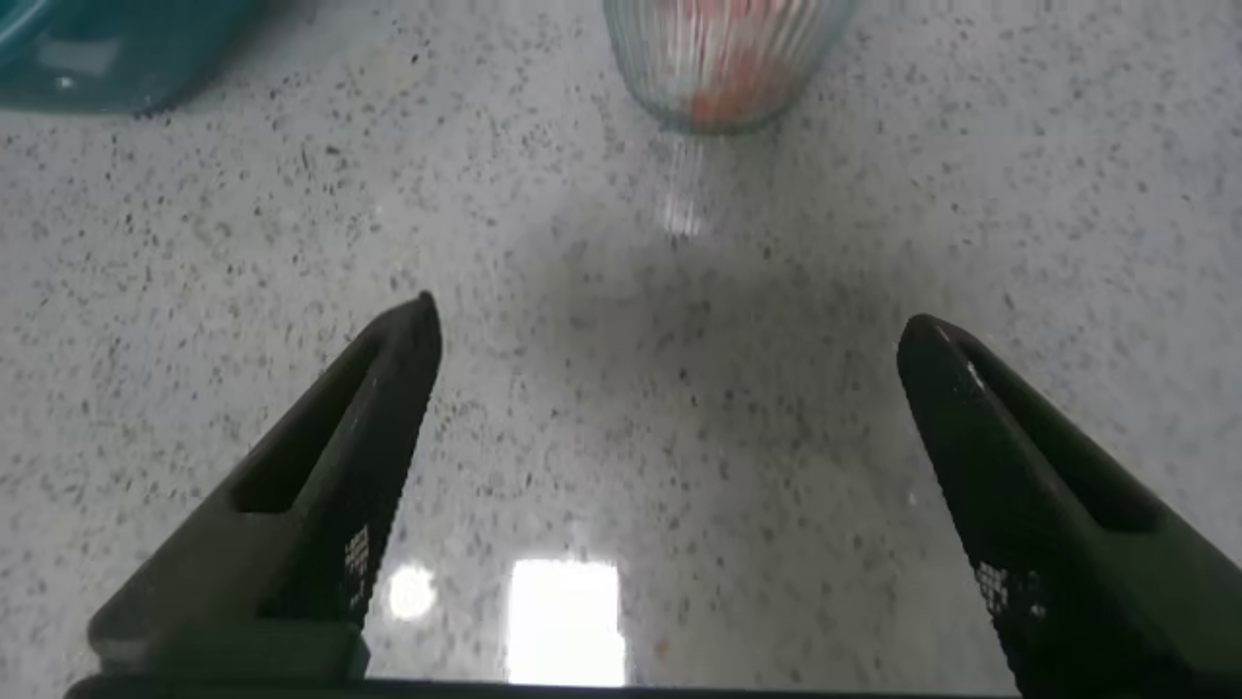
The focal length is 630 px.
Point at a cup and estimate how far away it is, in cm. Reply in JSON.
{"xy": [728, 57], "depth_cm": 17.3}
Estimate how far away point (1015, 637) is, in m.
0.085
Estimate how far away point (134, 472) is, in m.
0.224
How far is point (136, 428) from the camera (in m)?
0.225
